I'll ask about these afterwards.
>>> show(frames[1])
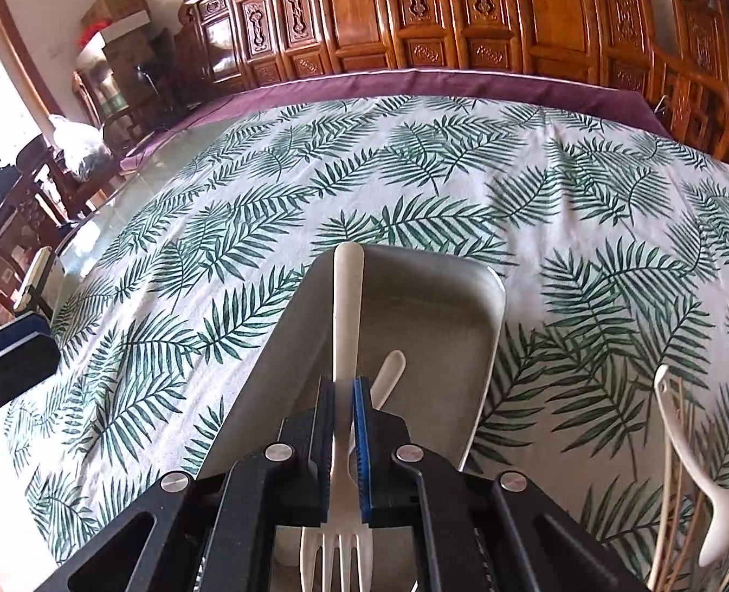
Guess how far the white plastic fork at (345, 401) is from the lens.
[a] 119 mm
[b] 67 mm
a
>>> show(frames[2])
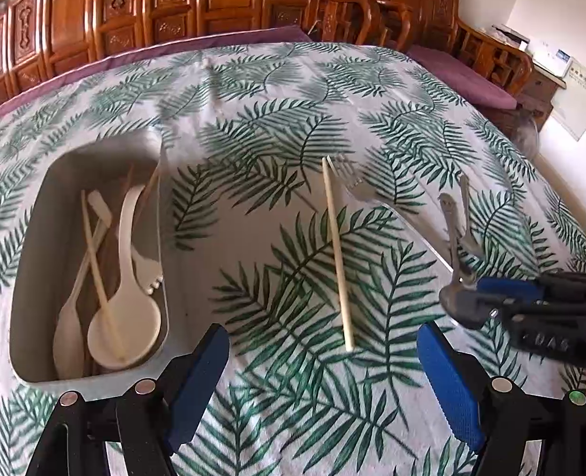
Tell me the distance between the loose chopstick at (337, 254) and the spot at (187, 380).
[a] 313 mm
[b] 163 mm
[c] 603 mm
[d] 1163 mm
b
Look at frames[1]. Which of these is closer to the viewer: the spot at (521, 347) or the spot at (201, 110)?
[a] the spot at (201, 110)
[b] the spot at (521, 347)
b
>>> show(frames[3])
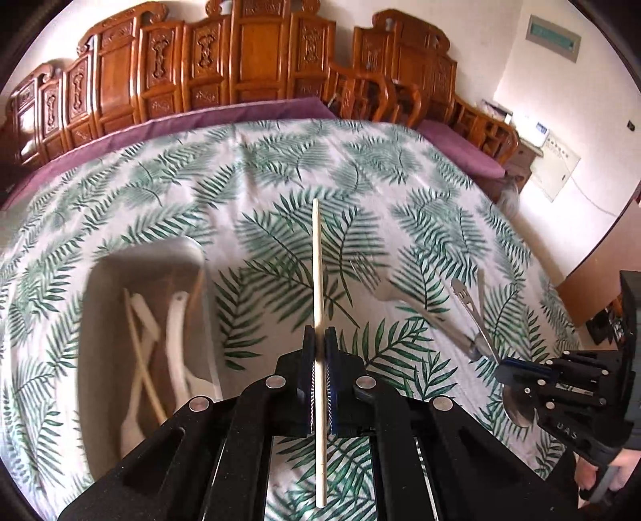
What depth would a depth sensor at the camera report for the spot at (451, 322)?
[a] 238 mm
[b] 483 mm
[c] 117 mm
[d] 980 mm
a
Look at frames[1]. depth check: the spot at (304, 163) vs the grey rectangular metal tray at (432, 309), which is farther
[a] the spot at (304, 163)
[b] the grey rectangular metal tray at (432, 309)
a
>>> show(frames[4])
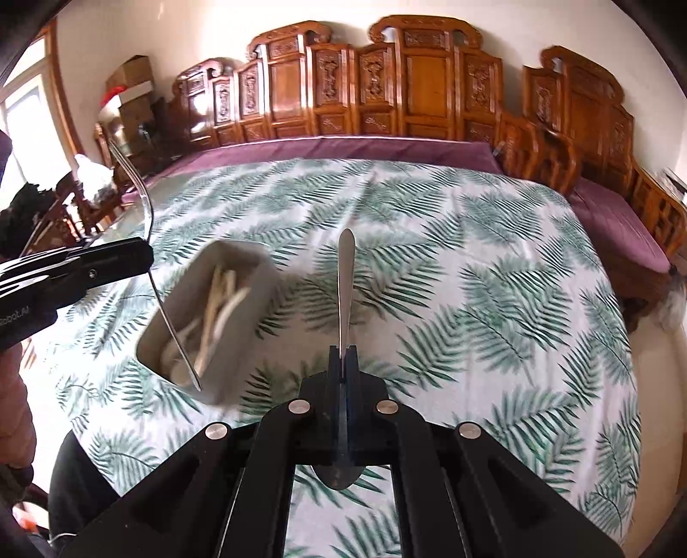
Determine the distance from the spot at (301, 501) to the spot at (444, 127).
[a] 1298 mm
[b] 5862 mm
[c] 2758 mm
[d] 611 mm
a
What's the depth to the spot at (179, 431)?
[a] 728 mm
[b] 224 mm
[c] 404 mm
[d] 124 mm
b
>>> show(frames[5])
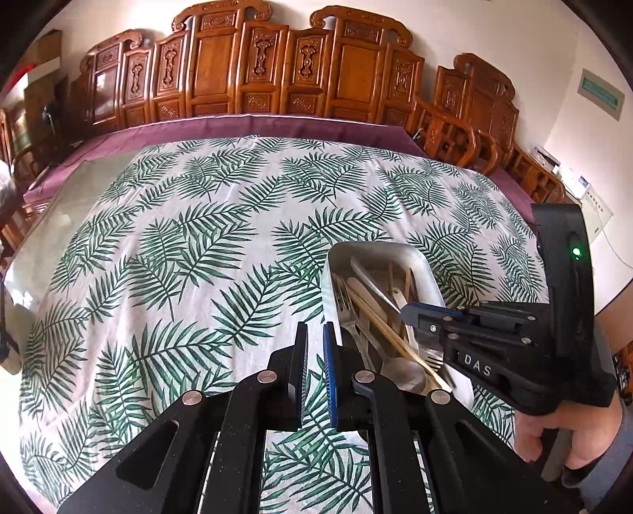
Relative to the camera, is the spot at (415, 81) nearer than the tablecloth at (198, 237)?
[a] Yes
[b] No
b
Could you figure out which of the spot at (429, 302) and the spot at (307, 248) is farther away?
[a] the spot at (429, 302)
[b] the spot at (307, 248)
b
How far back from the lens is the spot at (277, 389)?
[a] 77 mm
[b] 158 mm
a
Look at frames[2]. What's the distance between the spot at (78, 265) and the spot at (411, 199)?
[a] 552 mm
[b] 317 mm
b
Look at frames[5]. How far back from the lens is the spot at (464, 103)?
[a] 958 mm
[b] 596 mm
a
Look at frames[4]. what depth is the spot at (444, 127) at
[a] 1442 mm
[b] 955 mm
b
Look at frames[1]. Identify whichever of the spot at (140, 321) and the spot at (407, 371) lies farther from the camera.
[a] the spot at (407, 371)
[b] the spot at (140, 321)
b
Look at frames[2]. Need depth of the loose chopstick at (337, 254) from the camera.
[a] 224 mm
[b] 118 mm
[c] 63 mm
a
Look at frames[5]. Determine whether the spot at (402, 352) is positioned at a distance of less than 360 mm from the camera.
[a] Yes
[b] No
a
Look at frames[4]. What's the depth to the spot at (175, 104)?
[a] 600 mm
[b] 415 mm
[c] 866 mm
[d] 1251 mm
d
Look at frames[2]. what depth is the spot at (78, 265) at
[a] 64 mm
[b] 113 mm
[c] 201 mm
c
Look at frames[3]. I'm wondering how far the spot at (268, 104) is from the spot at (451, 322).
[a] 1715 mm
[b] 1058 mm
b
